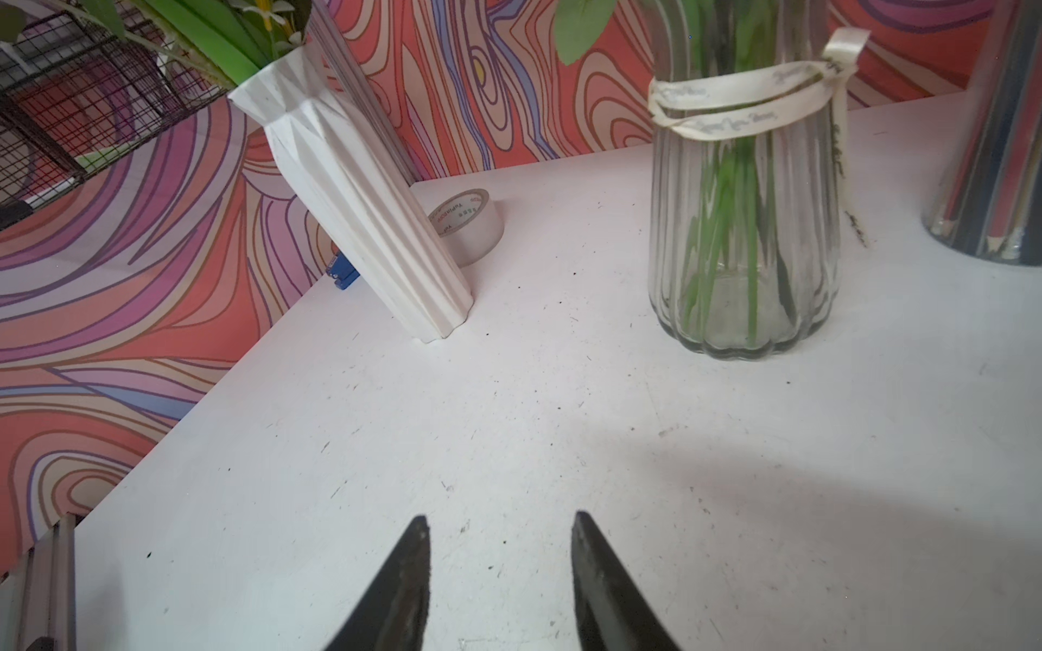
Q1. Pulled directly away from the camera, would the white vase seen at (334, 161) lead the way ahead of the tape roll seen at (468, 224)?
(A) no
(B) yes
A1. A

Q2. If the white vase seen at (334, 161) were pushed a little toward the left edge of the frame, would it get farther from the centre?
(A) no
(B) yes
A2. B

